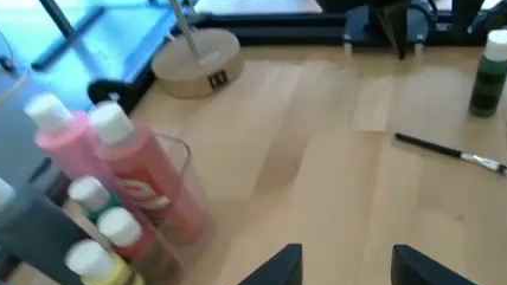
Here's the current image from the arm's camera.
Operator: What's the approach-axis offset to the bottle seen at (24, 224) from the fingertips?
Options: 0.813 meters | 0.170 meters | 1.778 meters | 0.372 meters
Robot: 0.170 meters
Operator: Give me the side offset to the bottle seen at (24, 224), measured from the fingertips.
Options: right by 0.232 meters | left by 0.232 meters
Robot: left by 0.232 meters
